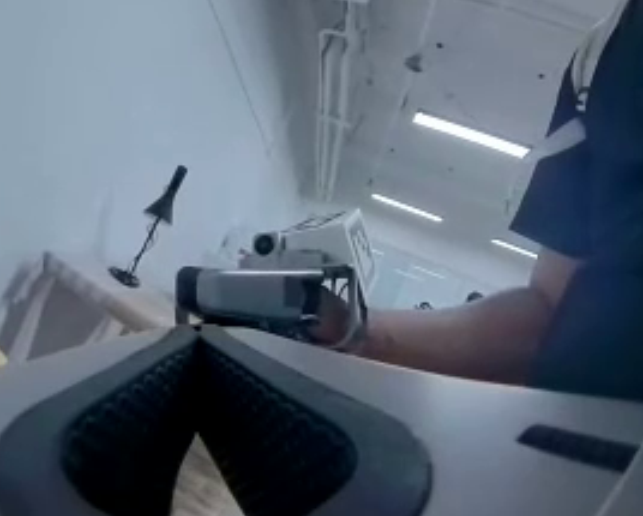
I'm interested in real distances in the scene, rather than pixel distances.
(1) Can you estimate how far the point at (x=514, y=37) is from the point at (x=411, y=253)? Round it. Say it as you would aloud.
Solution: Four hundred ninety centimetres
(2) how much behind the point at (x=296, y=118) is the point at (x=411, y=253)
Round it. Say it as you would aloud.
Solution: Three hundred twenty-six centimetres
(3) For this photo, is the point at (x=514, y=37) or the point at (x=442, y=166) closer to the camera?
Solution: The point at (x=514, y=37)
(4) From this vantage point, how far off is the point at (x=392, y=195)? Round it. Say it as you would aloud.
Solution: Seven hundred eighteen centimetres
